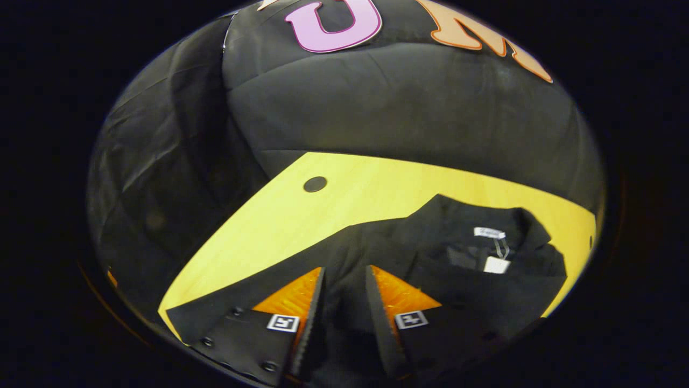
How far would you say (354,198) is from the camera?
0.297 metres

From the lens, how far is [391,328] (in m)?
0.056

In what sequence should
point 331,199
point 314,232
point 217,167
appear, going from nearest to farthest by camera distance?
point 314,232
point 331,199
point 217,167

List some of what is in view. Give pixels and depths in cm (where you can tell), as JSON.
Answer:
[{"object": "yellow table", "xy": [377, 188], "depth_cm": 30.3}, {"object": "black garment", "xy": [457, 280]}]

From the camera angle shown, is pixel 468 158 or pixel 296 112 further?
pixel 296 112

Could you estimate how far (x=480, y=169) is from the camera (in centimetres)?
35.2

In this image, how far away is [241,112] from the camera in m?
0.502

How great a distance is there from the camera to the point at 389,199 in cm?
27.8

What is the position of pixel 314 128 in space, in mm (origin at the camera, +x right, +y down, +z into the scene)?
(-75, -274, 466)

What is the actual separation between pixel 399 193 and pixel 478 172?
0.298m

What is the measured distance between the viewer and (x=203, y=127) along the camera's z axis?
49.0 centimetres

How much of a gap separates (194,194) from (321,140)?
0.713 metres

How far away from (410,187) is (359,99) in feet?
0.904

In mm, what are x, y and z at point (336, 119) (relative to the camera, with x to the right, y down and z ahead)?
(-8, -276, 419)

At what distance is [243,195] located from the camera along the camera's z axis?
2.492 feet

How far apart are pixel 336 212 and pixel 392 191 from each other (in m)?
0.103

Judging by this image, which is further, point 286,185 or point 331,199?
point 286,185

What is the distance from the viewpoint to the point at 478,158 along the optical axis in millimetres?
335
